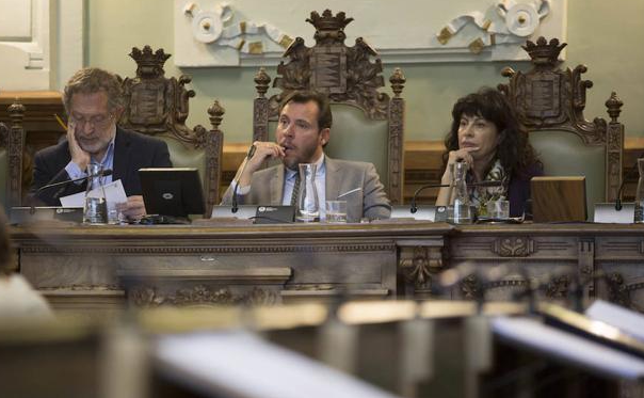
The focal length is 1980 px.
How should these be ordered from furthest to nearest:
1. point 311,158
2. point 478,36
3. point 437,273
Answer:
point 478,36, point 311,158, point 437,273

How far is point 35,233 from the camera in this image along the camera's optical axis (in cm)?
626

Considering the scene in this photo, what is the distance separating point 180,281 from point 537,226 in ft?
3.95

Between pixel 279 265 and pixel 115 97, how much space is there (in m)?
2.46

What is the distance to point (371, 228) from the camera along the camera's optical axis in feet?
19.9

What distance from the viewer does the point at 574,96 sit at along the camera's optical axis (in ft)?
28.1

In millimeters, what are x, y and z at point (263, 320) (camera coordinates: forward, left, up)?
(2008, 59, -123)

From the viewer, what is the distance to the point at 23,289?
258 cm

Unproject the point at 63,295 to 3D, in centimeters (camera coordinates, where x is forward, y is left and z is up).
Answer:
(607, 79, -29)

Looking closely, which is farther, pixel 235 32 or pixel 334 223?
pixel 235 32

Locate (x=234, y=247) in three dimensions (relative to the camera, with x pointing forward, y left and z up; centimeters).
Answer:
(614, 27, -15)

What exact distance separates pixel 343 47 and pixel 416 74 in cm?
140

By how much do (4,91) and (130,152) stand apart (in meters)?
1.98

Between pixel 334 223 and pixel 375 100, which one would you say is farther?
pixel 375 100

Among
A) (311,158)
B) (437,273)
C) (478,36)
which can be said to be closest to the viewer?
(437,273)

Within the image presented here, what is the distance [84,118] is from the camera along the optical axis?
8.18 m

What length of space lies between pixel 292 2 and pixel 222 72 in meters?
0.53

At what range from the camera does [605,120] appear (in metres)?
8.80

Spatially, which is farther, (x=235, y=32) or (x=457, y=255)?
(x=235, y=32)

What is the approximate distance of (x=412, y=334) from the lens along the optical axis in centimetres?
228

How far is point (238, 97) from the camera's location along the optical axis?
10.1m

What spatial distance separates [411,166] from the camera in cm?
964

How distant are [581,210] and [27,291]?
4636 millimetres
